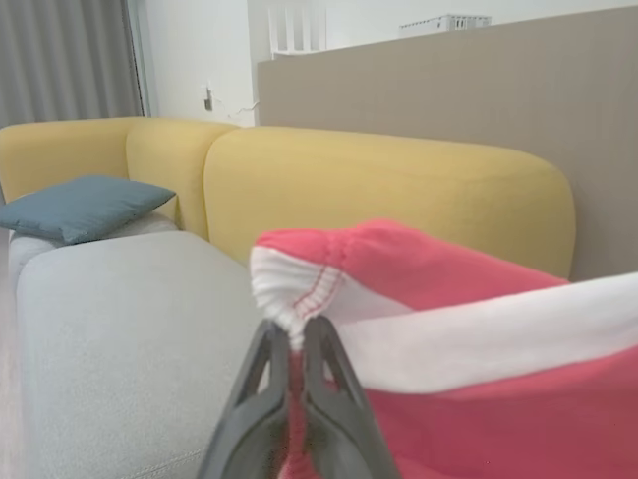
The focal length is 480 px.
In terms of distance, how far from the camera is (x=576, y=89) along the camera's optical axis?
0.851 m

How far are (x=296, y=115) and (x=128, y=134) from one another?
137.1 centimetres

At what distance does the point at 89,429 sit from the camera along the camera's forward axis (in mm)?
626

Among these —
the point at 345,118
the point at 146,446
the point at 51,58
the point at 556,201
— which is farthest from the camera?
the point at 51,58

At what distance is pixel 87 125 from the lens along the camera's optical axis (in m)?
2.649

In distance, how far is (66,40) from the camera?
325.7 centimetres

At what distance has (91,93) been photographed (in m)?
3.403

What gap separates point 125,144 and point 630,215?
2485mm

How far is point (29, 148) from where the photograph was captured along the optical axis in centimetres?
249.8

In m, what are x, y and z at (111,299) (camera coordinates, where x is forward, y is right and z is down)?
(1.026, -0.455, 0.131)

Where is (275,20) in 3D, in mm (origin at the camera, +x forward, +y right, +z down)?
(1888, -165, -823)

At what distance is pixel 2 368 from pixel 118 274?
657 mm

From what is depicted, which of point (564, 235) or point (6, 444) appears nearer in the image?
point (564, 235)

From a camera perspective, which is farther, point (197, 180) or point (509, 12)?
point (197, 180)

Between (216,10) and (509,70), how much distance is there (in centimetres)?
151.9

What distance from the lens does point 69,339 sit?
2.838 ft

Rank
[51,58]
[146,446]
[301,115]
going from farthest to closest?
[51,58] > [301,115] > [146,446]

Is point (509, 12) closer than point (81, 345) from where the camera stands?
No

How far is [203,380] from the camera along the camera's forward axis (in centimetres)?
72.4

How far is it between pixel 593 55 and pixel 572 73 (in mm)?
41

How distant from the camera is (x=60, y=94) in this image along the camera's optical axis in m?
3.303

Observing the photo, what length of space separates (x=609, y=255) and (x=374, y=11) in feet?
3.895

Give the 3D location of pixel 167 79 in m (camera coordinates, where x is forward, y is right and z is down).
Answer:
(2.861, -0.885, -0.932)
